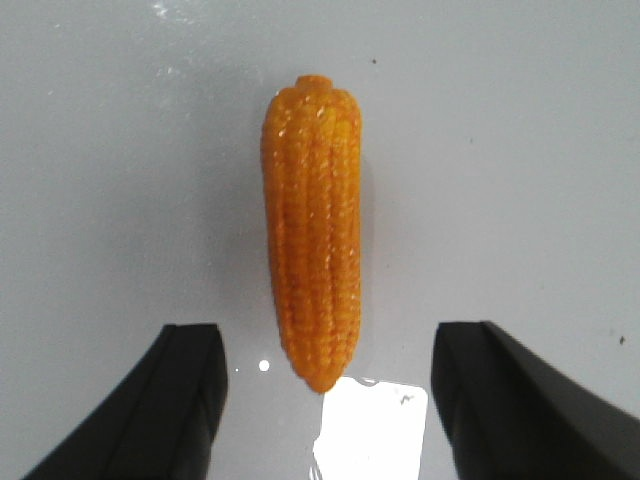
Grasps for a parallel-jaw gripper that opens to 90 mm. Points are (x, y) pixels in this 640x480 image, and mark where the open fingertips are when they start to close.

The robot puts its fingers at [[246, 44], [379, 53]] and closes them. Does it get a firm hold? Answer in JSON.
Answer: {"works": false, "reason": "misses"}

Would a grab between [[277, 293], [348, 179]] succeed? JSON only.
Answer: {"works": false, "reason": "too_narrow"}

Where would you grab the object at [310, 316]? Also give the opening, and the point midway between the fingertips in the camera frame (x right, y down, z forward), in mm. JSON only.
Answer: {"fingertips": [[245, 235], [380, 235]], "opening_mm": 64, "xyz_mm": [-2, 4, 235]}

